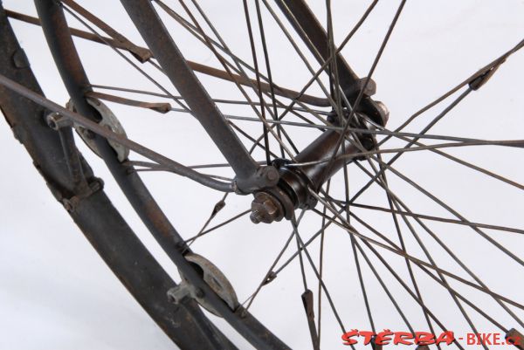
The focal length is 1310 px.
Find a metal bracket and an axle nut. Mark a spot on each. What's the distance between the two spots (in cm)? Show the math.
Metal bracket: pixel (105, 123), depth ≈ 92.8 cm
Axle nut: pixel (265, 209), depth ≈ 83.4 cm
Gap in the image plane ≈ 12.8 cm
Depth gap = 92.8 - 83.4 = 9.4 cm
Total distance = √(gap in the image plane² + depth gap²) = √(12.8² + 9.4²) = 15.9 cm
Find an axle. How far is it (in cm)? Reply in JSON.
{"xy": [311, 172], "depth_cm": 85.6}
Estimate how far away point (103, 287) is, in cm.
108.8
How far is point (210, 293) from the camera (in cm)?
94.0
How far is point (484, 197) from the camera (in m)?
1.12
